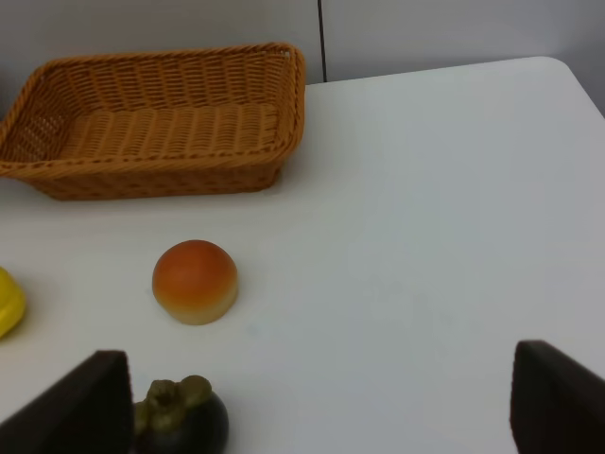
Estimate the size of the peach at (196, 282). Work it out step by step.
Actual span ~ 6.7 cm
Edges: (166, 251), (226, 312)
Span in pixels = sqrt((226 - 166)**2 + (312 - 251)**2) = 86 px
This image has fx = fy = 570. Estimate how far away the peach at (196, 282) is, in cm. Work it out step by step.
Depth = focal length * actual span / span in pixels = 570 * 6.7 / 86 = 44.4 cm
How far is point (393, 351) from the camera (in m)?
0.424
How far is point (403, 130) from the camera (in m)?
0.606
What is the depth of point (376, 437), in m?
0.381
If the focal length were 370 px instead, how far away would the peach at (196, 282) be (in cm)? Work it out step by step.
Depth = focal length * actual span / span in pixels = 370 * 6.7 / 86 = 28.8 cm
